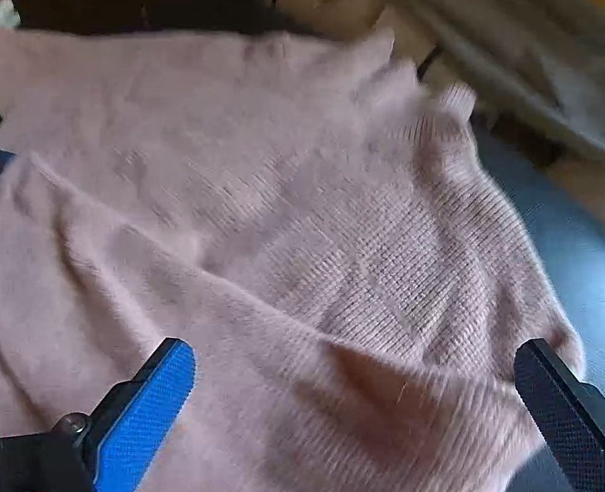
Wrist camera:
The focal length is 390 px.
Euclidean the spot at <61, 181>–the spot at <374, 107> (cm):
23.6
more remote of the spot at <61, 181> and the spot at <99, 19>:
spot at <99, 19>
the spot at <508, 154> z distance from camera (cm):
24.3
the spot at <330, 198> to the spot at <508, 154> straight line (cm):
13.8
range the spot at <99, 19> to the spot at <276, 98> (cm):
30.5
